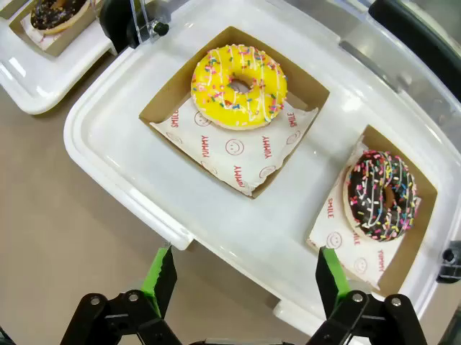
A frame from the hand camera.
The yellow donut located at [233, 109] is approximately 9.0 centimetres in width.
